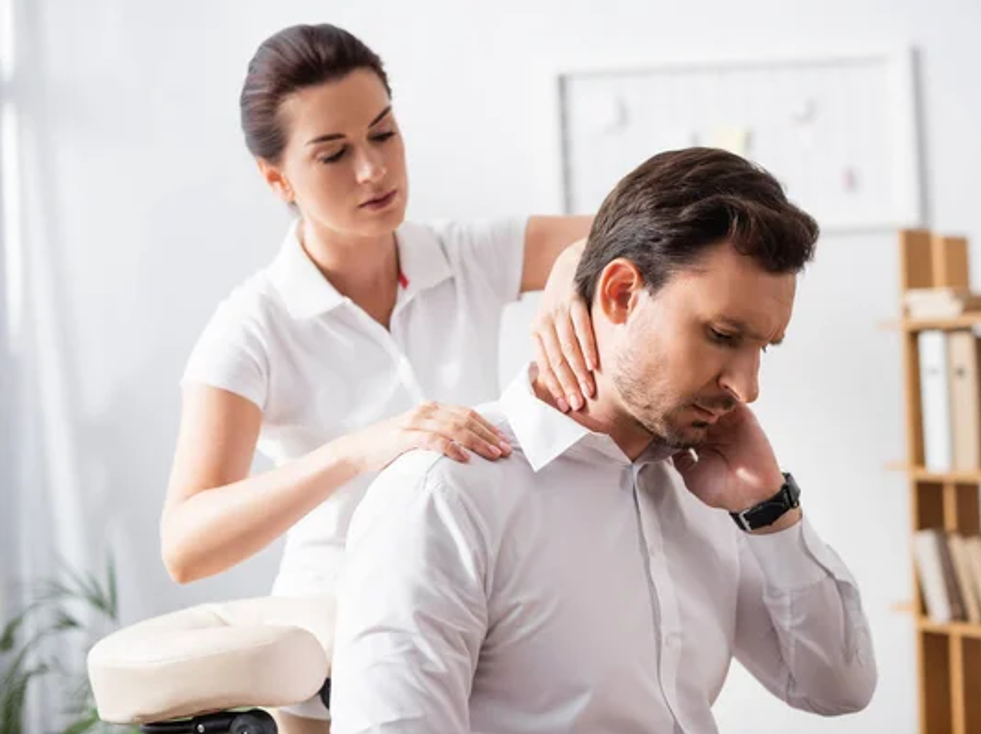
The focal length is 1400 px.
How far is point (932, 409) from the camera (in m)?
3.46
